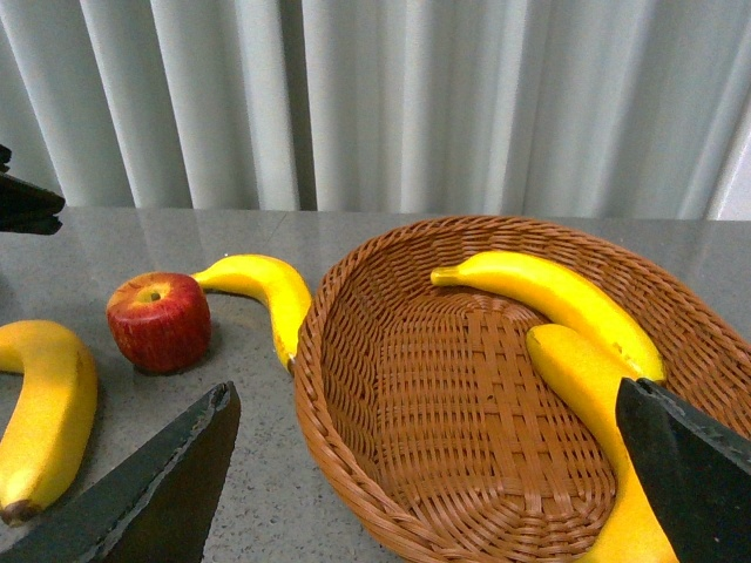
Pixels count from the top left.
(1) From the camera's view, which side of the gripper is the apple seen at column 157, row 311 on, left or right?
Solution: left
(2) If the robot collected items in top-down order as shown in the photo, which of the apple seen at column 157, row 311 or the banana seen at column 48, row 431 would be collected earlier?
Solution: the apple
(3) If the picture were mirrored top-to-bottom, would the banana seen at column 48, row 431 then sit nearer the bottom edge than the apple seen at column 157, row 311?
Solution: no
